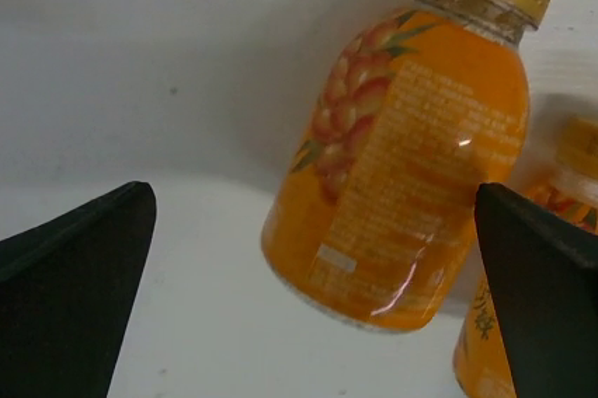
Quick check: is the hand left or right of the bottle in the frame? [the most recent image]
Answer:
left
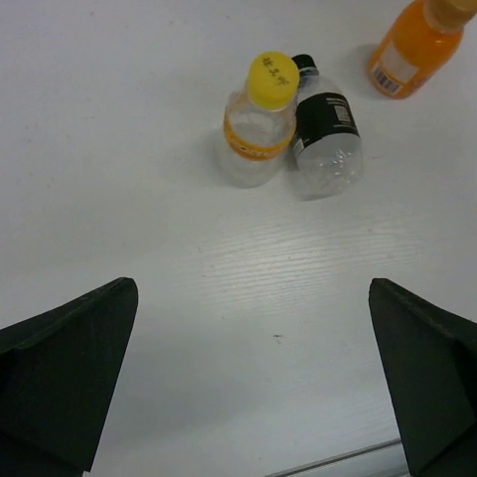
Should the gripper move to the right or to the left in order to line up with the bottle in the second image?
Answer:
right
